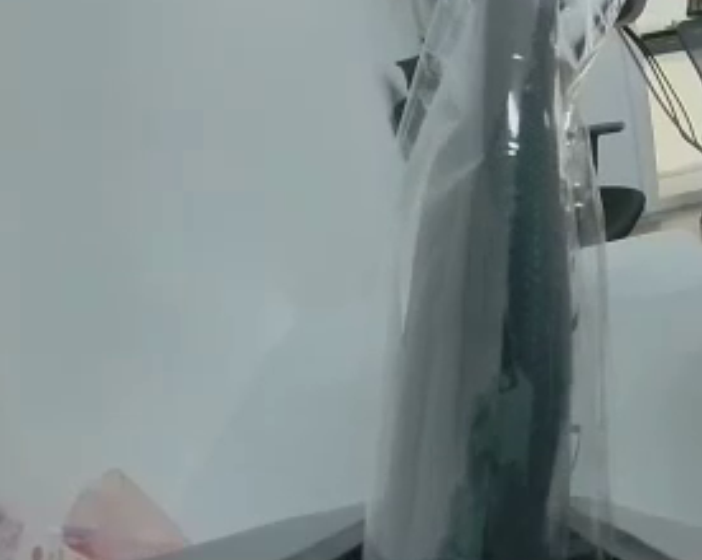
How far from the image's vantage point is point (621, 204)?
109.2 cm

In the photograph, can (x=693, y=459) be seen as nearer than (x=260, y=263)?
Yes

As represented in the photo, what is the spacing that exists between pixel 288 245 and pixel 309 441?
0.378 m

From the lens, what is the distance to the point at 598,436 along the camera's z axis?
0.214m

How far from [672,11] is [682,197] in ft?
3.579

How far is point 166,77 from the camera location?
504 mm

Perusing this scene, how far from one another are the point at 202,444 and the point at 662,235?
619mm

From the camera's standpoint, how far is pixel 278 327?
2.019ft

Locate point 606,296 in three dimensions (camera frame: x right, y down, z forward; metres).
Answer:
(0.254, 0.014, 0.328)

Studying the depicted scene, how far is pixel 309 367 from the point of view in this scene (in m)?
0.508

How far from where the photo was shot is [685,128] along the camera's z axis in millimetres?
1606

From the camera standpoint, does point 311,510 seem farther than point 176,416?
No

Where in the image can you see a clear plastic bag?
[420,327]

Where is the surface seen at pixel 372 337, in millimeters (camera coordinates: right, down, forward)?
(27, 74, 501)

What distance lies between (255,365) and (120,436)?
21.8 centimetres

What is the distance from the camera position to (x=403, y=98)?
144.0 centimetres

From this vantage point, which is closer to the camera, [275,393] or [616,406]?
[616,406]

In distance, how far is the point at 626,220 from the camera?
1069mm
